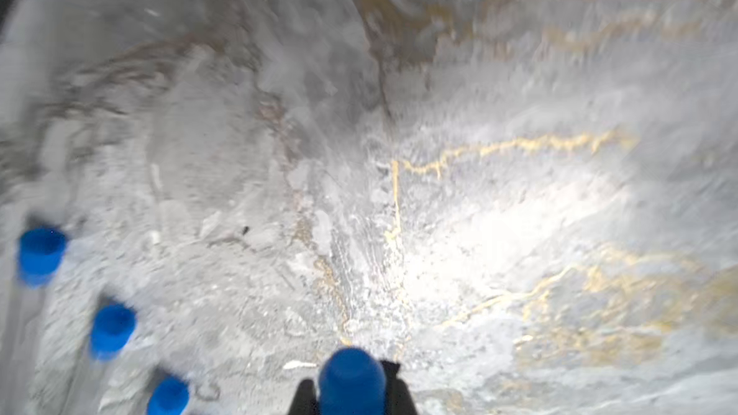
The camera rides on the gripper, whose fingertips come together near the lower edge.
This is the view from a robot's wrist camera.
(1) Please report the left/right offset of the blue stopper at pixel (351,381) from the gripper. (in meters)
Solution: My estimate is 0.003 meters to the left.
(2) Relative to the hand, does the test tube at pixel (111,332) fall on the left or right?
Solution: I'm going with left.
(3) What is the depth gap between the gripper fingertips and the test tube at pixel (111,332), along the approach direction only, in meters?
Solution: The test tube at pixel (111,332): 0.068 meters.
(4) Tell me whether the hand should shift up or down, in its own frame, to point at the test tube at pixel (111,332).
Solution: To aim directly at the test tube at pixel (111,332), the end effector must shift, in its own frame, down.
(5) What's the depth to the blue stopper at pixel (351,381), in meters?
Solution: The blue stopper at pixel (351,381) sits about 0.083 meters away.
